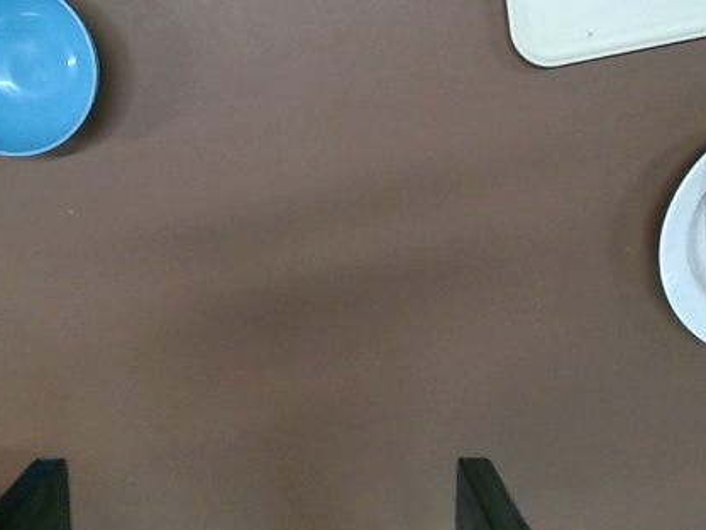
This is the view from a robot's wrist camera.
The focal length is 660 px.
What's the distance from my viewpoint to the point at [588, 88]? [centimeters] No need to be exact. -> 55 centimeters or so.
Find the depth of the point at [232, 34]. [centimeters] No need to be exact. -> About 52 centimeters from the camera.
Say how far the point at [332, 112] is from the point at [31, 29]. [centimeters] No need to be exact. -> Looks like 25 centimeters.
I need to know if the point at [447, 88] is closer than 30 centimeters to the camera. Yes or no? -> no
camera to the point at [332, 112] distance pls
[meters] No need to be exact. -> I'd estimate 0.54 meters.
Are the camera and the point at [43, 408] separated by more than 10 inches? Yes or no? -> yes
